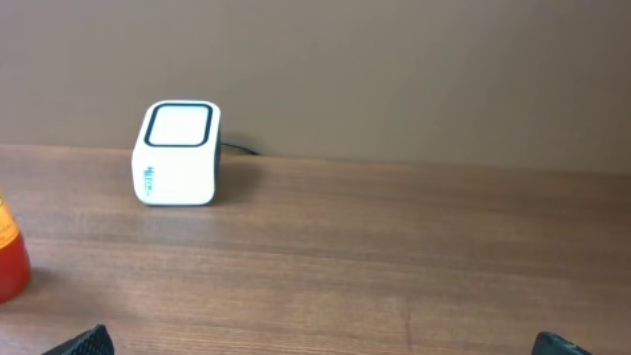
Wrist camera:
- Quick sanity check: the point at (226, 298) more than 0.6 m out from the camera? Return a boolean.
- False
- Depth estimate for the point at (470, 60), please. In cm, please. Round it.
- 57 cm
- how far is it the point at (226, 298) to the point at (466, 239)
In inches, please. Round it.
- 10 in
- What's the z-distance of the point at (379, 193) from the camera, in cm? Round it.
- 54 cm
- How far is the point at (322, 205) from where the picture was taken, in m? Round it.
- 0.51 m
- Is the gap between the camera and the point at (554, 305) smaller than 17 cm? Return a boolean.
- False
